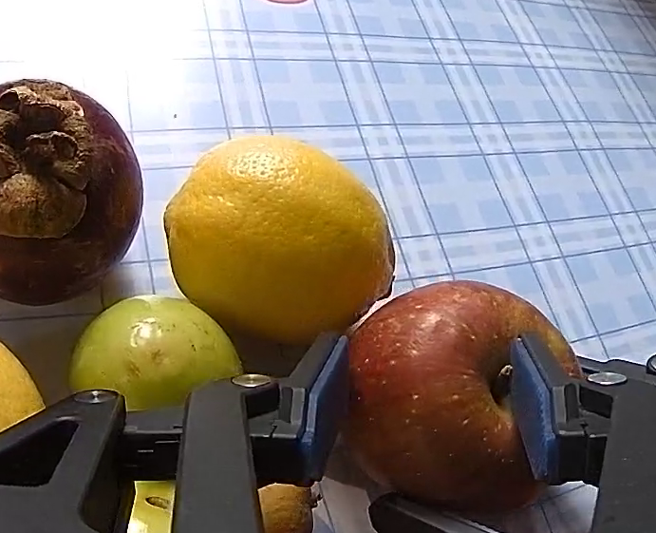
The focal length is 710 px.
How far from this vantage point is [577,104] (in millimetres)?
316

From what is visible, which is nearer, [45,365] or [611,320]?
[45,365]

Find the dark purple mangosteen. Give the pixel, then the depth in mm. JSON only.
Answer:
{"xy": [38, 194], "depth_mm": 157}

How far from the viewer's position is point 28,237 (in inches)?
6.31

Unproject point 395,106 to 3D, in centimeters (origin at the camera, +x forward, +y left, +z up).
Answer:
(28.1, -2.7, 6.4)

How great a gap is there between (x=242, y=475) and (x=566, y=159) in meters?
0.25

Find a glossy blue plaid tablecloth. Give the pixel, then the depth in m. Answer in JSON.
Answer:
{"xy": [536, 108], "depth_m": 0.305}

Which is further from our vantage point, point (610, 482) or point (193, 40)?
point (193, 40)

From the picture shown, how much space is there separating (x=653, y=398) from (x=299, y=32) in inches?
9.24

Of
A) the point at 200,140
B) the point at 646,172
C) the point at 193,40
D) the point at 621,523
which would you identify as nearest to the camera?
the point at 621,523

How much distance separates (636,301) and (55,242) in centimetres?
21.6

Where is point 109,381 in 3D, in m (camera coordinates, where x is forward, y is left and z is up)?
(0.156, 0.050, -0.027)

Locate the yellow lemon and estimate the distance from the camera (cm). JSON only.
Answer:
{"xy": [280, 237], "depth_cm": 17.7}

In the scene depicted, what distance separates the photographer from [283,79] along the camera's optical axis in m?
0.27

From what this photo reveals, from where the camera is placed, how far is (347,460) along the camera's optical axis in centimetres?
20.4

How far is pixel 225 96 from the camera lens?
0.26 meters

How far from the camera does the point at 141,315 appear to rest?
16.1 cm

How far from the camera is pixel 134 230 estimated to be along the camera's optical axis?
0.621ft

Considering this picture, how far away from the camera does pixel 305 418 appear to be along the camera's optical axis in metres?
0.11

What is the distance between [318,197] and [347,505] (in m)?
0.09
